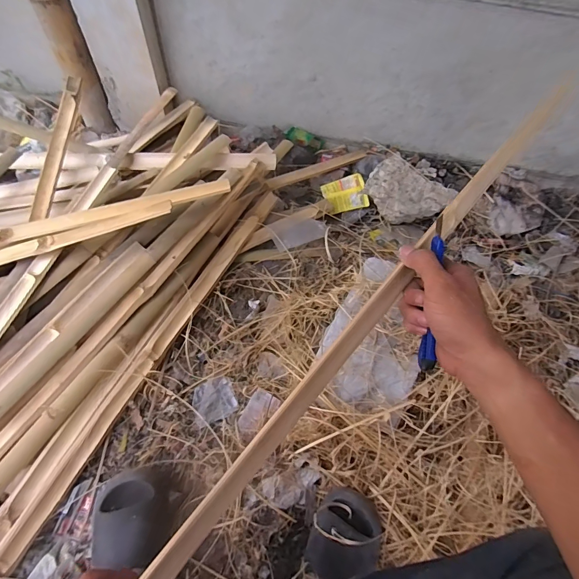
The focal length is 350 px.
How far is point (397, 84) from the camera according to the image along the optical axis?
0.92m

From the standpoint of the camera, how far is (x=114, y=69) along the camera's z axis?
937 millimetres

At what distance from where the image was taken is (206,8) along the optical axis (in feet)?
2.72

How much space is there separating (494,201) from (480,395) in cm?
82.7

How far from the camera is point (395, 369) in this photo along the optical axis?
27.66 inches

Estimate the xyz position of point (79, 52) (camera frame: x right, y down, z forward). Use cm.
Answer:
(-53.9, -60.8, 90.4)

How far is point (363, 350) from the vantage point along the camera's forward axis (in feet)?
2.35

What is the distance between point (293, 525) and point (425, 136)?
1.02 m

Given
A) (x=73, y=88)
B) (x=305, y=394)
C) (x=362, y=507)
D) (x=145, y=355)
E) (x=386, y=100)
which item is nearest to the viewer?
(x=305, y=394)

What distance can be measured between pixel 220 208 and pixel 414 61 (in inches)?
23.54

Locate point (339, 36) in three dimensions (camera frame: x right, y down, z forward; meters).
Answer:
(0.120, -0.606, 0.846)

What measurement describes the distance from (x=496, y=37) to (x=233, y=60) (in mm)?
627

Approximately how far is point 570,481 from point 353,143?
1.01 m

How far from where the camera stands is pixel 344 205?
3.300ft

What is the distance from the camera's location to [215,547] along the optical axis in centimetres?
61.9

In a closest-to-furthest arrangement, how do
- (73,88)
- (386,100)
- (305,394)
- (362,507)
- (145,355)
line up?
(305,394) → (362,507) → (145,355) → (73,88) → (386,100)

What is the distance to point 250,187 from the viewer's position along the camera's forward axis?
0.88 m

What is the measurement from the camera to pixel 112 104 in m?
1.03

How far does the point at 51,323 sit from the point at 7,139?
2.431 ft

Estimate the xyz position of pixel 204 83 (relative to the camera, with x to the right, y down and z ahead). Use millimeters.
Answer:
(-238, -575, 984)

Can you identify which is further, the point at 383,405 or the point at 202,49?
the point at 202,49

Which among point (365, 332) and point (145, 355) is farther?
point (145, 355)

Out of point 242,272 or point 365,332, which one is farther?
point 242,272
